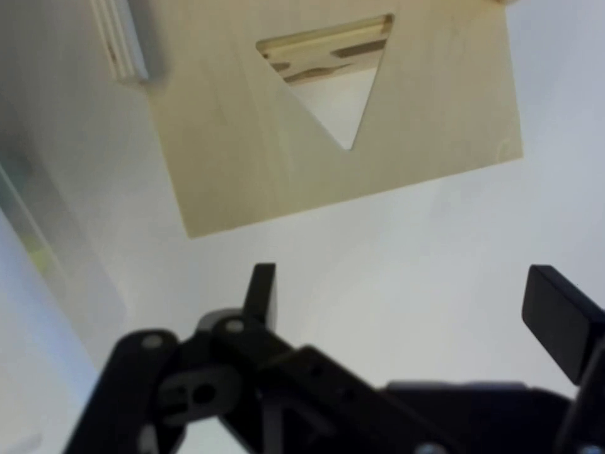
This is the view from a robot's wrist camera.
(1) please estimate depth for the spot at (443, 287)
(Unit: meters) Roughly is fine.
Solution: 0.31
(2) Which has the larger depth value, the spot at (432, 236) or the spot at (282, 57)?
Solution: spot at (432, 236)
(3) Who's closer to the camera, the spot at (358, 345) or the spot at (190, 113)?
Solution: spot at (190, 113)
